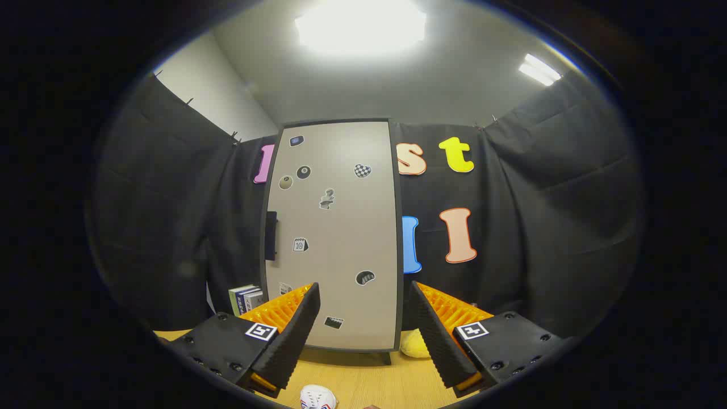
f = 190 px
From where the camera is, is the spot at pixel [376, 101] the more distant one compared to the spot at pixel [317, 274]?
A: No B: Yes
B
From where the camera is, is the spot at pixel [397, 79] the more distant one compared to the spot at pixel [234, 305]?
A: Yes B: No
A
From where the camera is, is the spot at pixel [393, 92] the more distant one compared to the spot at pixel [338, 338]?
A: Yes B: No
A
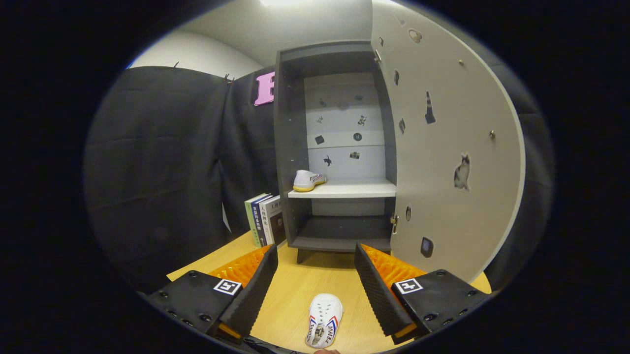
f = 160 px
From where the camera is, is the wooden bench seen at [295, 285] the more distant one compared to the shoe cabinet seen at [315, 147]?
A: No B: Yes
A
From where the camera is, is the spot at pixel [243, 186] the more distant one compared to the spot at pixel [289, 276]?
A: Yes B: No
A
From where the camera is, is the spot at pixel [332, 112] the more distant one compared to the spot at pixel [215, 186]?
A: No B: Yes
A
